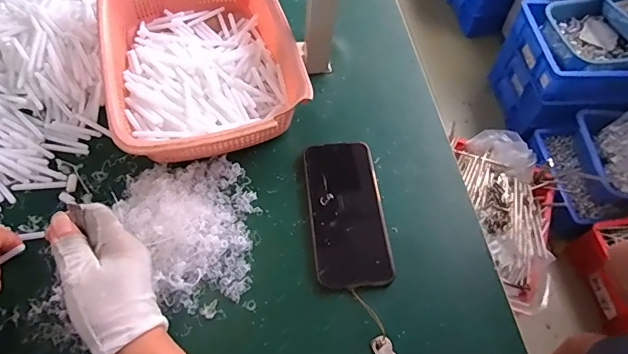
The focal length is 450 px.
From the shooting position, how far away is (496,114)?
1.479m

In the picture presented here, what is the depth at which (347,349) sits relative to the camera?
419 mm

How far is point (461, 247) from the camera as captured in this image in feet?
1.537

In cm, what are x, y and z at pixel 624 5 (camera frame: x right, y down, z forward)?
(84.2, -47.1, 123.9)

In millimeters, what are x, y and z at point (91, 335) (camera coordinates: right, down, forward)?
(-154, 109, 311)

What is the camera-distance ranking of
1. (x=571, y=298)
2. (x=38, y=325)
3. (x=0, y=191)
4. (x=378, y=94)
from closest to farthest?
(x=38, y=325) → (x=0, y=191) → (x=378, y=94) → (x=571, y=298)

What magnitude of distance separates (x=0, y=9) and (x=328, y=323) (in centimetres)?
57.2

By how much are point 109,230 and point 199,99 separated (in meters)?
0.200

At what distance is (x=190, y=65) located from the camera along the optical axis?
518 millimetres

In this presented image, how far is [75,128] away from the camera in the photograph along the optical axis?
20.10 inches

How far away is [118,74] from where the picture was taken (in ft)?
1.632

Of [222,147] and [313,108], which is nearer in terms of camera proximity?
[222,147]

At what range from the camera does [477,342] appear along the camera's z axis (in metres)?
0.433

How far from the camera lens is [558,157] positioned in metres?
1.294

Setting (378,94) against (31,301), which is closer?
(31,301)

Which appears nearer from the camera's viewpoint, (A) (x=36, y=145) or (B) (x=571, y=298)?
(A) (x=36, y=145)

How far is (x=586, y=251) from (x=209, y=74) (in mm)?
1128

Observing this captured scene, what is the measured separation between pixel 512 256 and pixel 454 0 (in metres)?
1.005

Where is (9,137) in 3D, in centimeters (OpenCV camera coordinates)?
(-35.3, -4.6, 49.6)

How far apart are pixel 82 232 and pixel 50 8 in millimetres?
387

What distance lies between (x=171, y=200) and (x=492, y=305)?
32.6 cm

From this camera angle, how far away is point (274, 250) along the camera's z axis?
46.0cm

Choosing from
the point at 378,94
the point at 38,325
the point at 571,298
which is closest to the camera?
the point at 38,325
